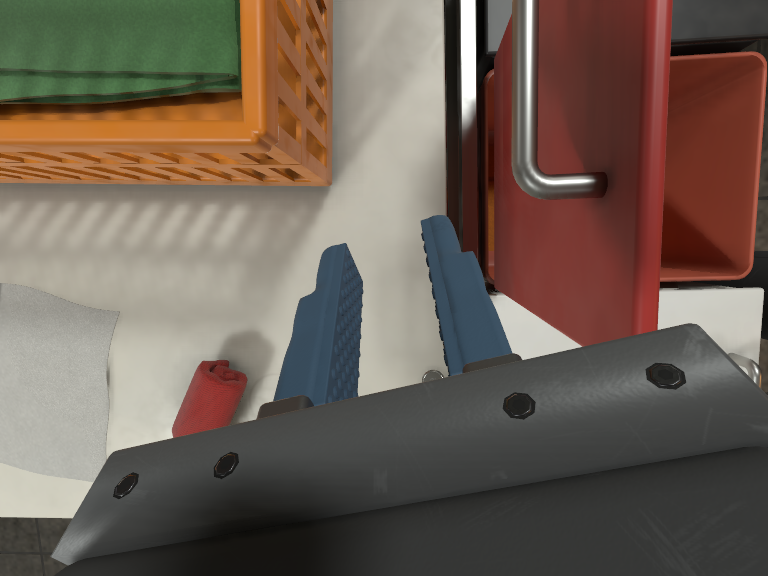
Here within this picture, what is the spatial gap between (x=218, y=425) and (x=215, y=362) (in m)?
0.067

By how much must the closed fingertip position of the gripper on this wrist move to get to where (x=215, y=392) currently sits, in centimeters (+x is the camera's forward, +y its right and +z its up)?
(24.6, -17.2, -11.9)

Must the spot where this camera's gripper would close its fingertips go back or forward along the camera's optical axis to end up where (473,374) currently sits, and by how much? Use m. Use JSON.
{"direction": "back", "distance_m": 0.086}

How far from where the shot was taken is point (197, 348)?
45.2cm

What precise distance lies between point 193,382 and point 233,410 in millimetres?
50

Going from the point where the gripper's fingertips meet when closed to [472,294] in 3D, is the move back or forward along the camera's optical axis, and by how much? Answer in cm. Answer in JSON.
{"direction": "back", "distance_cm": 5.1}

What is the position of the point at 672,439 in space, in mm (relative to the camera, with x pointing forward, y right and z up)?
(50, 36, -19)

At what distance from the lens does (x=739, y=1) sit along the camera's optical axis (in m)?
0.448

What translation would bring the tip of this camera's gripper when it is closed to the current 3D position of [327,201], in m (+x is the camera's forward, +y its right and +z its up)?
(0.269, -0.063, 0.078)

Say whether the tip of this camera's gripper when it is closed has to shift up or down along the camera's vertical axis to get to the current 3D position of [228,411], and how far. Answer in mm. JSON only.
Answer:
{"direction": "down", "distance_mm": 142}

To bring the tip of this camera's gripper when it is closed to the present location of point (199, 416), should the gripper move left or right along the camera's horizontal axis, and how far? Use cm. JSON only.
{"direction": "left", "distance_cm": 19.0}

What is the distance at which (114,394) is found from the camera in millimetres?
466

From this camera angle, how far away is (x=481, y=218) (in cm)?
52.4

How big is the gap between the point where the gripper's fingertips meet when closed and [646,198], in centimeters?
10.3

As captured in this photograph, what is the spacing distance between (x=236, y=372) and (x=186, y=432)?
74 millimetres

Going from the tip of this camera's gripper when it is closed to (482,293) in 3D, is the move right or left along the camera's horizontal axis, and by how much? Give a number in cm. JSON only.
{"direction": "right", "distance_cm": 2.3}

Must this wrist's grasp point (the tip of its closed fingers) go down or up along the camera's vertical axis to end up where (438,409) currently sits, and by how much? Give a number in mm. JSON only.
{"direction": "down", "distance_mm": 34}

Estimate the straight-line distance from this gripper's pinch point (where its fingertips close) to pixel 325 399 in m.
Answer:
0.075

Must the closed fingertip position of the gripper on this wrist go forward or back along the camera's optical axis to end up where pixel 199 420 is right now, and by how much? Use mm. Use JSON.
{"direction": "forward", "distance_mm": 249}

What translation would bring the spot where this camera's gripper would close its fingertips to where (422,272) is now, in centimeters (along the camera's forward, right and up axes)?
(27.1, 3.9, 0.3)
